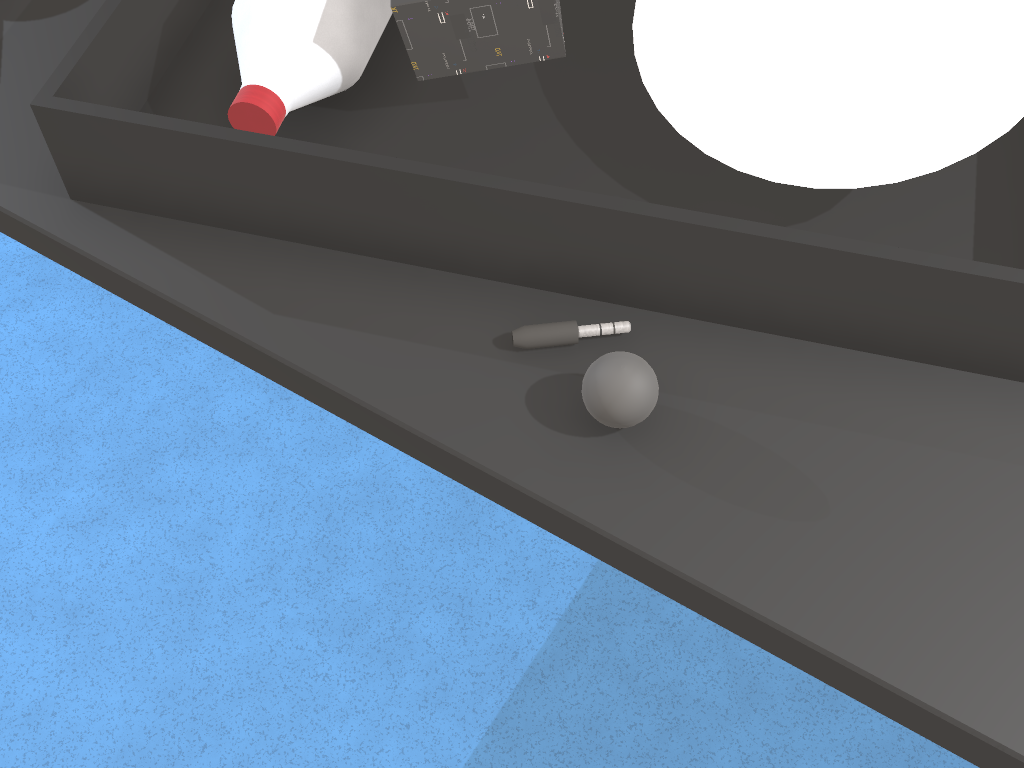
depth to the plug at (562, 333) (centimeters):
65.2
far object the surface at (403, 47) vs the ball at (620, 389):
surface at (403, 47)
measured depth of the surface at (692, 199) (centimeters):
72.3
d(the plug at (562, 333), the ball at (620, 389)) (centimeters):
6.6
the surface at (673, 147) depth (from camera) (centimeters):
74.9
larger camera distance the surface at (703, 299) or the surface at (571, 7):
surface at (571, 7)
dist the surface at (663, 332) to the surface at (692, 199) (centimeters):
10.3
